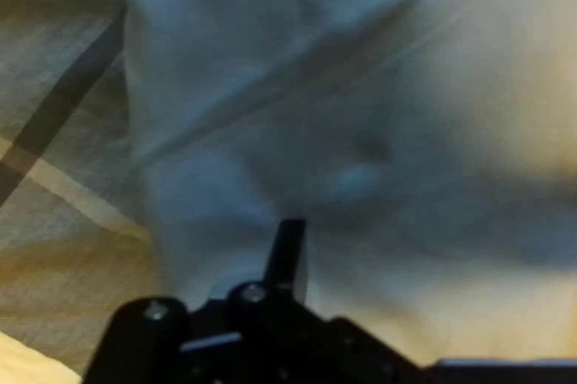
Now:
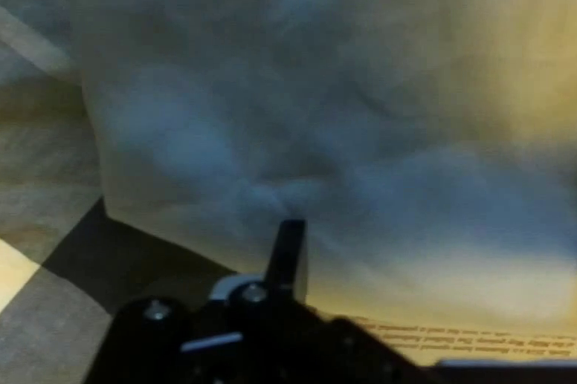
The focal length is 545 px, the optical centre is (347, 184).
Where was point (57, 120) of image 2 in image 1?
[110, 263]
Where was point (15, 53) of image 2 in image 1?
[76, 210]
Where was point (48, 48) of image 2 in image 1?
[104, 206]
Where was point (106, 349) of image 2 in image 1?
on the gripper
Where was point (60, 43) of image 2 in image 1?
[115, 202]
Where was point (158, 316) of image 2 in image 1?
on the gripper
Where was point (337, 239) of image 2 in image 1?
out of view
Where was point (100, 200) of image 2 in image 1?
hidden
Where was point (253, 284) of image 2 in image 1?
on the gripper
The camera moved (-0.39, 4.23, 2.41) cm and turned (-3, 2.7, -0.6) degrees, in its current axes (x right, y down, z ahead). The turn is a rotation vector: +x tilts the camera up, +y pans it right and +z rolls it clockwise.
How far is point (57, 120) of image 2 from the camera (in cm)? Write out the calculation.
In image 1: (110, 263)
Lens distortion: small
Without the rotation = (110, 263) rotated by (3, -2.7, 0.6) degrees = (80, 233)
Disparity in y = 233 − 120 = 113 px
Pixels from centre = 233 − 184 = 49 px
Depth = (focal length × move down − pixels from centre × move ahead) ÷ disparity = (545 × 4.23 − 49 × 2.41) ÷ 113 = (2305.35 − 118.09) ÷ 113 = 2187.26 ÷ 113 = 19.4 cm
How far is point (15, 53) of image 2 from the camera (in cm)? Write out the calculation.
In image 1: (76, 210)
Lens distortion: small
Without the rotation = (76, 210) rotated by (3, -2.7, 0.6) degrees = (43, 179)
Disparity in y = 179 − 53 = 126 px
Pixels from centre = 179 − 184 = -5 px
Depth = (focal length × move down − pixels from centre × move ahead) ÷ disparity = (545 × 4.23 − (-5) × 2.41) ÷ 126 = (2305.35 − (-12.05)) ÷ 126 = 2317.4 ÷ 126 = 18.4 cm
